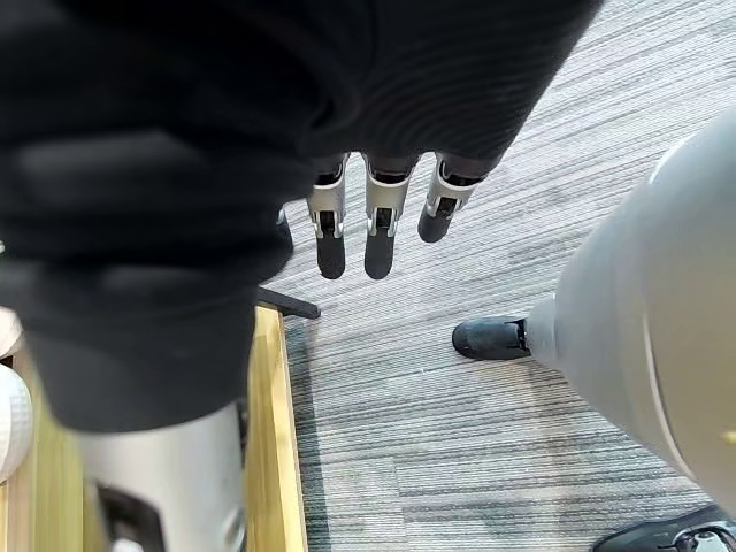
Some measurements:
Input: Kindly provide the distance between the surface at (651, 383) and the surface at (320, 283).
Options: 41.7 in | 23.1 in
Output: 23.1 in
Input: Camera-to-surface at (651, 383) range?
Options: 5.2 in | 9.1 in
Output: 5.2 in
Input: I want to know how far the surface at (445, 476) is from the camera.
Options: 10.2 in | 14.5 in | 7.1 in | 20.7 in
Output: 20.7 in
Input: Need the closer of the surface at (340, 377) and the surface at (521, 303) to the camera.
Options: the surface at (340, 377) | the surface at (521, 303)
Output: the surface at (521, 303)
